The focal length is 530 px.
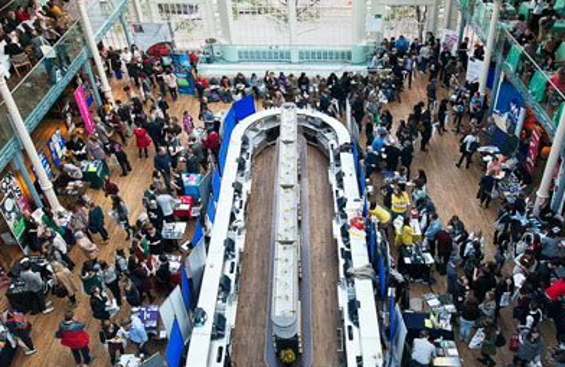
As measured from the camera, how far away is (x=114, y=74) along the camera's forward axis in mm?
25736

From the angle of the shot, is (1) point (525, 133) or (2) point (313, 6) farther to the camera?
(2) point (313, 6)

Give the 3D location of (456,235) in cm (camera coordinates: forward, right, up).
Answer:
(1390, 461, -138)

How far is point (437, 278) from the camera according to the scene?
1396 centimetres

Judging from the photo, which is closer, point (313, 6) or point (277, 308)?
point (277, 308)

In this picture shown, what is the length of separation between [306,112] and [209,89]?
6.23 m

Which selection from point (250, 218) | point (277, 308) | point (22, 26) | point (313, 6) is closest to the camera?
point (277, 308)

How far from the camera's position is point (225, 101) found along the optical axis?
2390 cm

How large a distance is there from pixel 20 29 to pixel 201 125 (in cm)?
689

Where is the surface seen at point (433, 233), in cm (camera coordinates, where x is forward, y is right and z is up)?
(1393, 400, -135)

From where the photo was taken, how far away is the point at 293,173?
14.1 m

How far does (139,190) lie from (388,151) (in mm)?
8461

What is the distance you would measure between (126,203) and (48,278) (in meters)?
4.40

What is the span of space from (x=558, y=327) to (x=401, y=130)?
8802mm

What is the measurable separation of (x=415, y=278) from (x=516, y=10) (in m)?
11.5

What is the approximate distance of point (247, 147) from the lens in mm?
18523

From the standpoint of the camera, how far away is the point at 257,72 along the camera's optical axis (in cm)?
2682

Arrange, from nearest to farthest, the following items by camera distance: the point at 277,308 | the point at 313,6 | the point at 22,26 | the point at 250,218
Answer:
1. the point at 277,308
2. the point at 250,218
3. the point at 22,26
4. the point at 313,6

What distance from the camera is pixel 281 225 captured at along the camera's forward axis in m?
12.2

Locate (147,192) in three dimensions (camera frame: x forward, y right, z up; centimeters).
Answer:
(1615, -400, -29)

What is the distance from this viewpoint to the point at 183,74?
24.7m

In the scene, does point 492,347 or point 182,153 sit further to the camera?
point 182,153

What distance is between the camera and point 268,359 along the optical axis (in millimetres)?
10897
